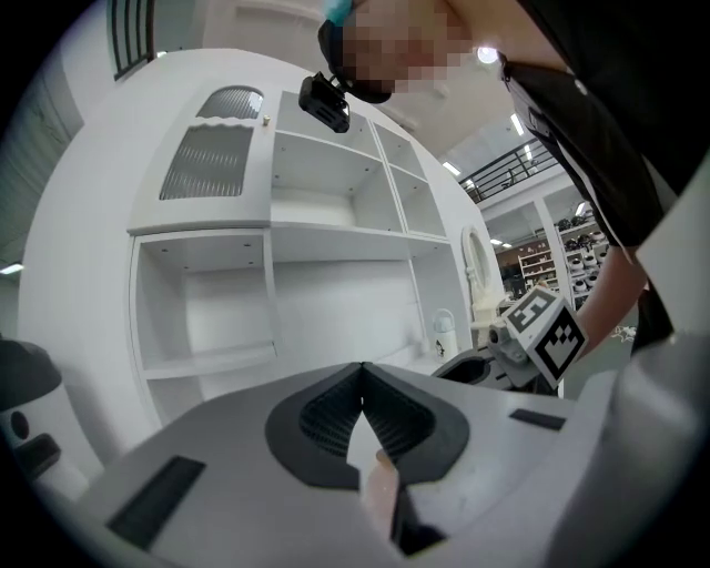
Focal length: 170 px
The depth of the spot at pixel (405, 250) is 68 centimeters.
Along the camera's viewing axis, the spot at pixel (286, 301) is 55 centimeters out.
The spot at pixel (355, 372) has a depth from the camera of 10 centimeters.
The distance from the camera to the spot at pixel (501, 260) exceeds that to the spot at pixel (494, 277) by 321 centimeters.
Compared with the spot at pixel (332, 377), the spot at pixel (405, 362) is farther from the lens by 64 centimeters.
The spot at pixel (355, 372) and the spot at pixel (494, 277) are 239 centimeters apart.
